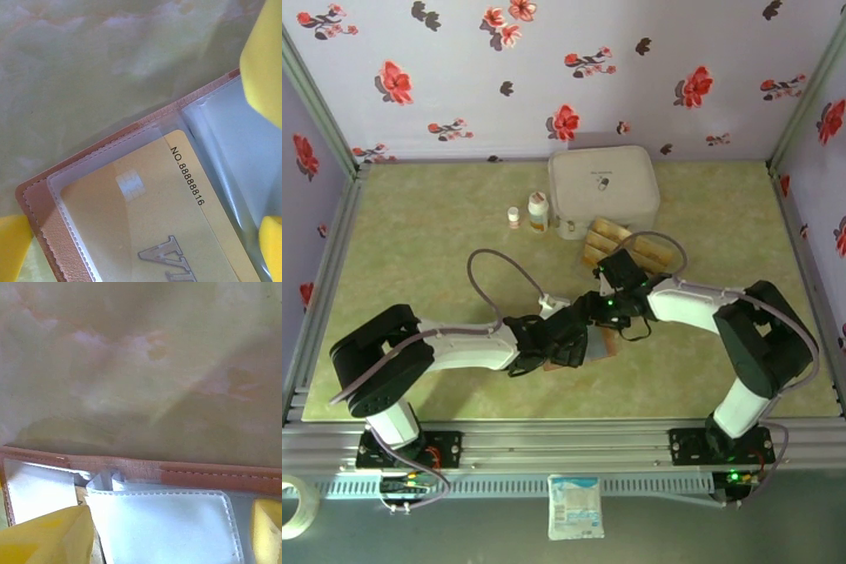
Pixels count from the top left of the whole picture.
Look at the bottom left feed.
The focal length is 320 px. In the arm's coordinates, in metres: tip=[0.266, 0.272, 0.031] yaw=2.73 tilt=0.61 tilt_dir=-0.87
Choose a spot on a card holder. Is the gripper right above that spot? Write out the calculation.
Card holder: at (270, 484)
Where the gripper would land: (192, 497)
Offset right in the image ≈ 0.024 m
Offset up in the image ≈ 0.007 m
Image right, in the arm's axes = (cos(yaw), sin(yaw)) = (cos(2.73), sin(2.73)) = (-0.916, 0.400)
Image up, in the arm's axes = (-sin(yaw), cos(yaw)) = (-0.400, -0.916)
Move = offset right × image right + offset up × image up = 0.024 × (-0.916, 0.400) + 0.007 × (-0.400, -0.916) = (-0.025, 0.003) m
New position = tip + move = (0.266, 0.272) + (-0.025, 0.003) = (0.241, 0.275) m
Length of the move = √((-0.025)² + 0.003²) = 0.025 m
Lined up (within 0.02 m)? 0.025 ≥ 0.02, so no
